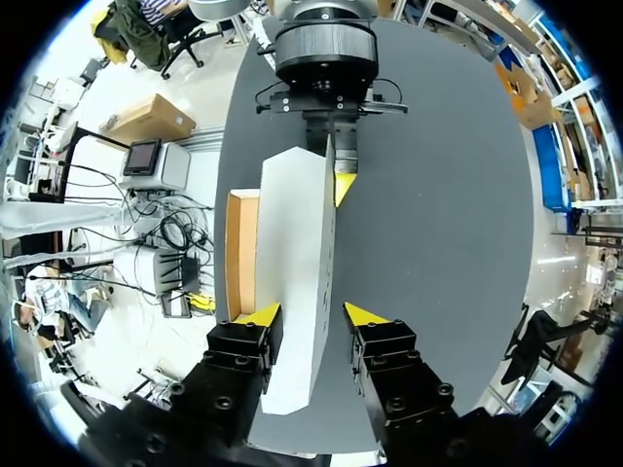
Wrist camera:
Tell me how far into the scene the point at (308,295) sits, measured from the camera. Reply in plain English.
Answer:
Looks like 13.5 centimeters.
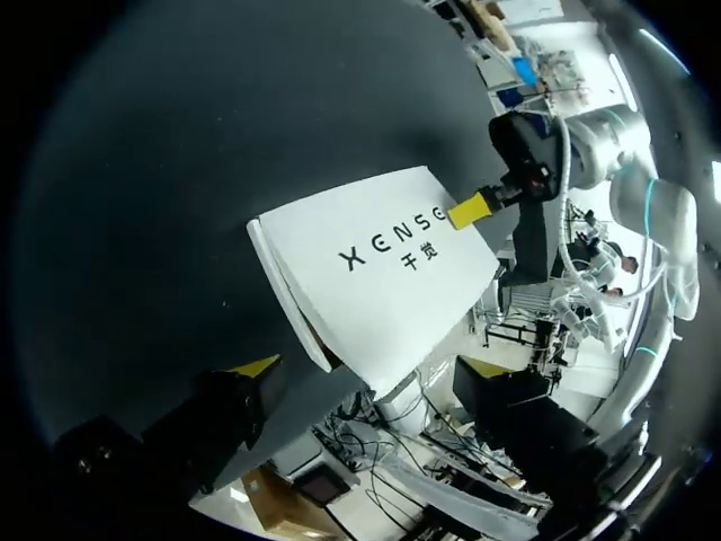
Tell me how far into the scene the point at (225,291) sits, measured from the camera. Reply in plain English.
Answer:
Looks like 16.9 centimeters.
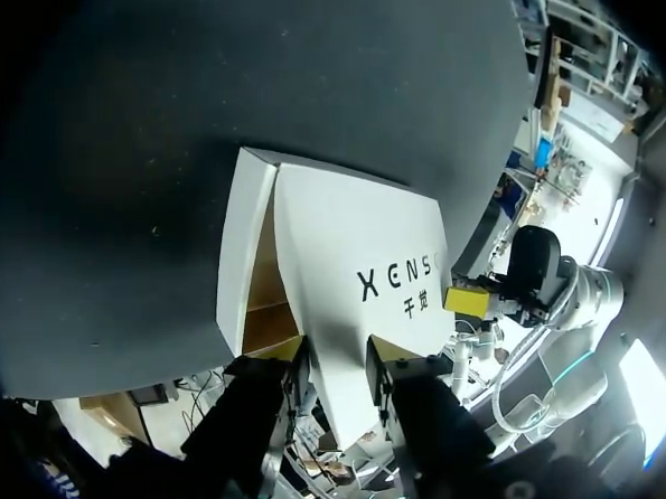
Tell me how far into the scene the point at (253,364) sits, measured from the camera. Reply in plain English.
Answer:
Looks like 8.4 centimeters.
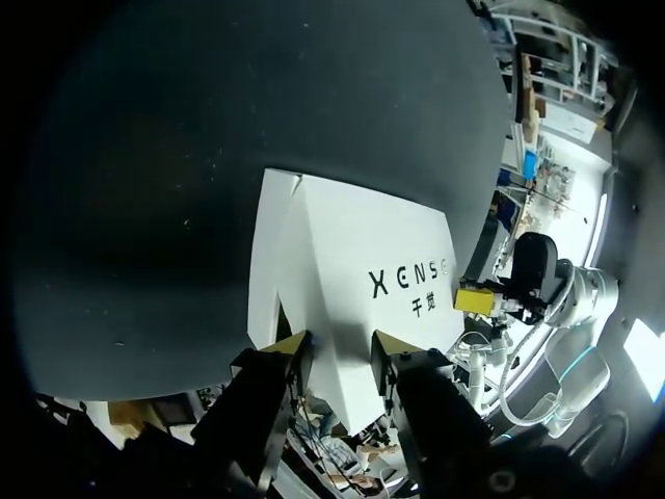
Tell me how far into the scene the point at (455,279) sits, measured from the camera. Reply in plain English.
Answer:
Looks like 23.0 centimeters.
